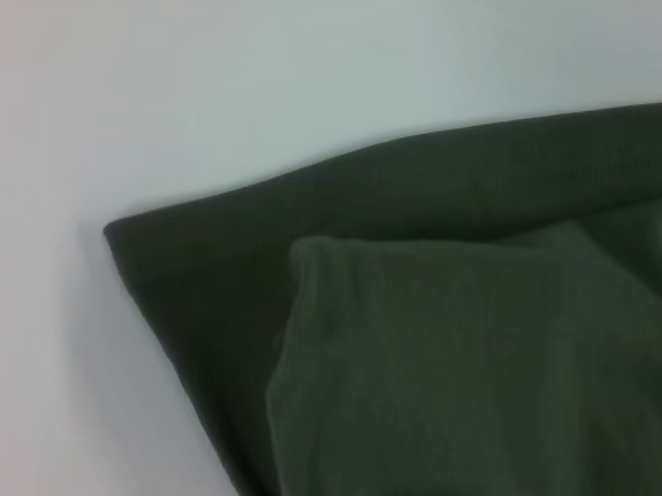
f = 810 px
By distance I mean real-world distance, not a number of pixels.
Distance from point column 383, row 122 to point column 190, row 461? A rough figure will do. 12 cm
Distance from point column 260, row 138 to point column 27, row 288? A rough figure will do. 8 cm
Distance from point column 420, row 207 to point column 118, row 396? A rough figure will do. 10 cm
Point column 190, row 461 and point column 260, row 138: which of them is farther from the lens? point column 260, row 138
